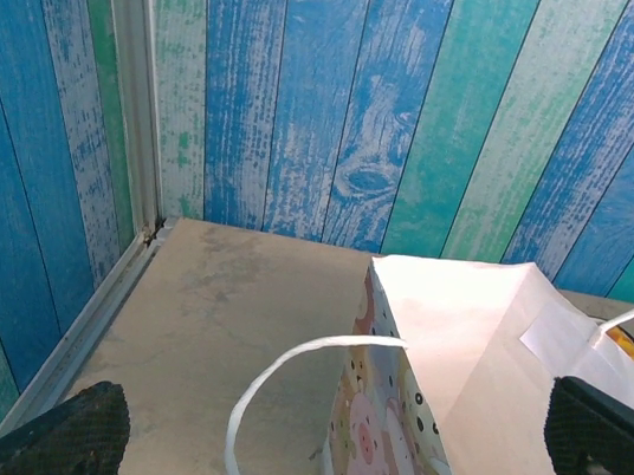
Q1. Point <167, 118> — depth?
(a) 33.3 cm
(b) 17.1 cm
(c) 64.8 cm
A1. (c) 64.8 cm

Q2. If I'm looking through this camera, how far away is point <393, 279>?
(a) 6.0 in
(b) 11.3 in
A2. (b) 11.3 in

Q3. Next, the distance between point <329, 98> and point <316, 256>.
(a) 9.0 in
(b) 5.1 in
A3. (a) 9.0 in

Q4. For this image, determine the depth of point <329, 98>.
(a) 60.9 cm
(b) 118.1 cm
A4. (a) 60.9 cm

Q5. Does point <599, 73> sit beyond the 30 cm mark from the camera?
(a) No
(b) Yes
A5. (b) Yes

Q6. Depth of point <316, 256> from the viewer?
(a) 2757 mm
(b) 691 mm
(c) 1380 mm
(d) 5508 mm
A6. (b) 691 mm

